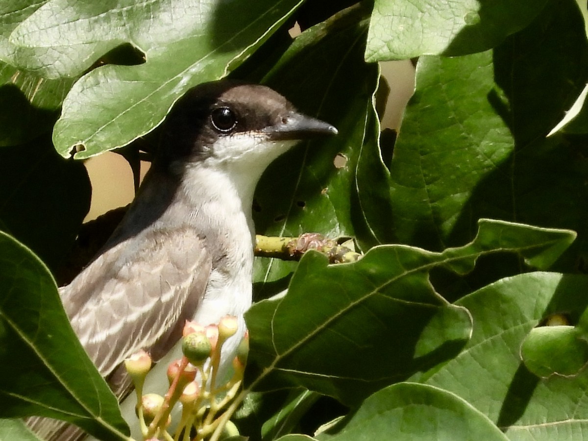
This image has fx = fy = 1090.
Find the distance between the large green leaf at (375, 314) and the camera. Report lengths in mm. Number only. 266
